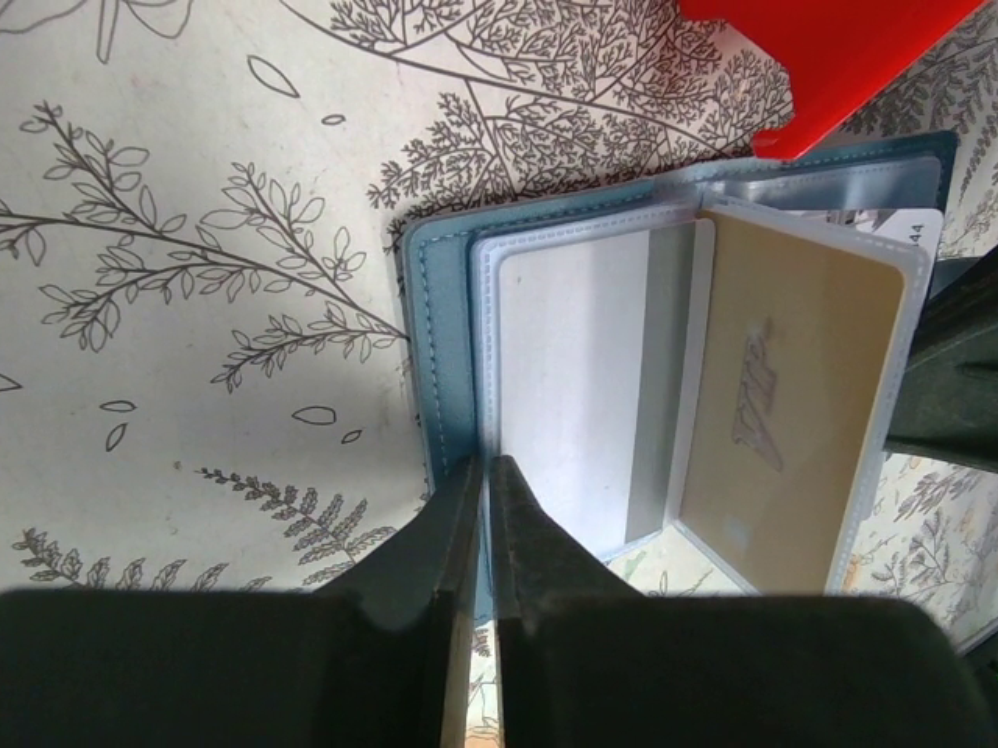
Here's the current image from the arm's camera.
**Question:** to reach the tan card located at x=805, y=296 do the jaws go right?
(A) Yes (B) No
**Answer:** A

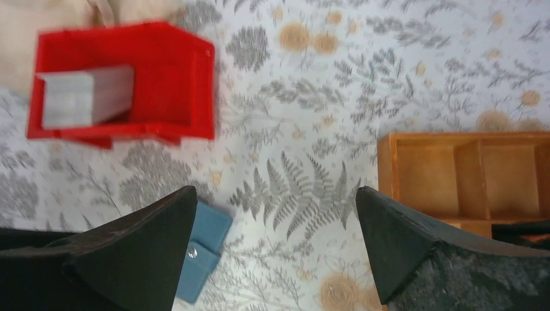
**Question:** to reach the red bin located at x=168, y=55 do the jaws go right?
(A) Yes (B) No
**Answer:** B

